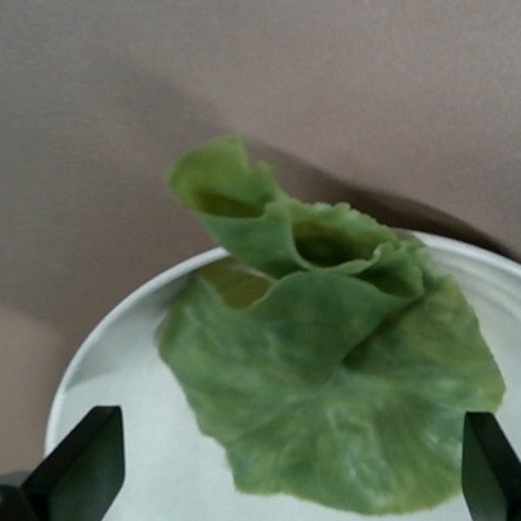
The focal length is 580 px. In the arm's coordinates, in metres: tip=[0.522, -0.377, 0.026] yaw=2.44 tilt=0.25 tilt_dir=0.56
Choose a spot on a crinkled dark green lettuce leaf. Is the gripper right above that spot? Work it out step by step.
Crinkled dark green lettuce leaf: pixel (334, 362)
Spot straight below the gripper: (301, 403)
Error right in the picture ~ 0.011 m
Error up in the picture ~ 0.020 m
Picture right, in the arm's axes = (cos(yaw), sin(yaw)) = (cos(2.44), sin(2.44)) = (-0.764, 0.645)
Picture up, in the arm's axes = (-sin(yaw), cos(yaw)) = (-0.645, -0.764)
Move = error right * picture right + error up * picture up = 0.011 * (-0.764, 0.645) + 0.020 * (-0.645, -0.764) = (-0.021, -0.008) m
Target = tip + move = (0.522, -0.377) + (-0.021, -0.008) = (0.501, -0.385) m
Length of the move = sqrt((-0.021)**2 + (-0.008)**2) = 0.022 m
Lined up (within 0.02 m)? 0.022 >= 0.02, so no
